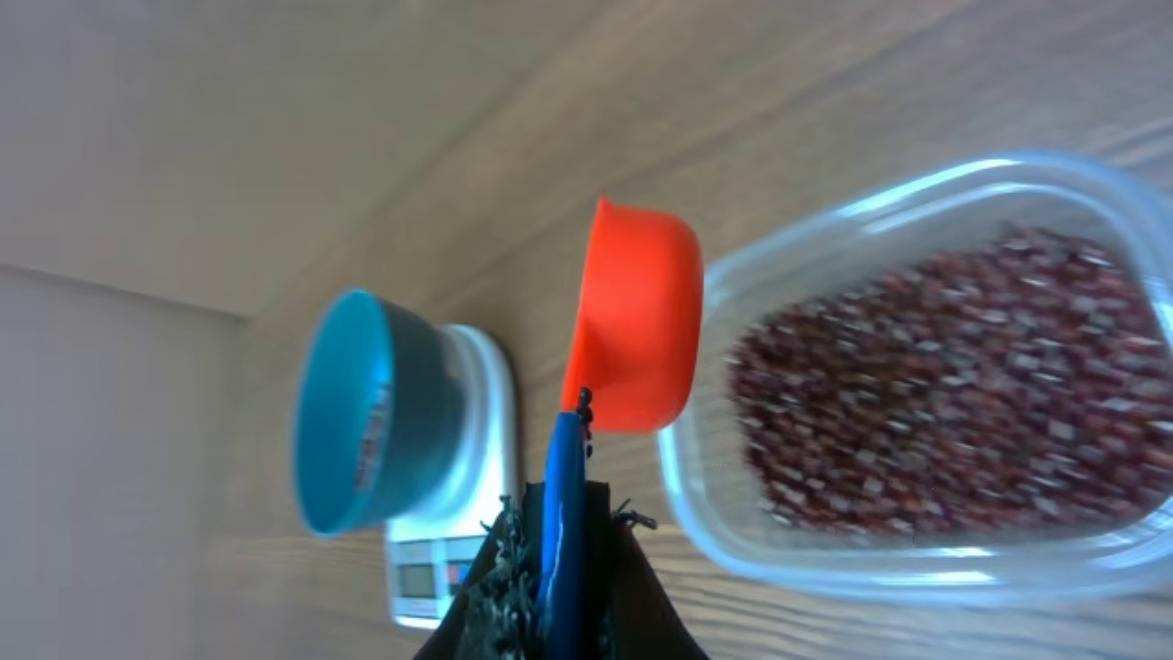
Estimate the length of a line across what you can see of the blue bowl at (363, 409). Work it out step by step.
Real span ≈ 13.9 cm
Edges: (360, 527), (397, 306)
Span in pixels = √((397 - 360)² + (527 - 306)²) = 224 px
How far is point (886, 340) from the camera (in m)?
0.21
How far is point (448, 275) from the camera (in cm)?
54.6
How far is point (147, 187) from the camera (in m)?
0.66
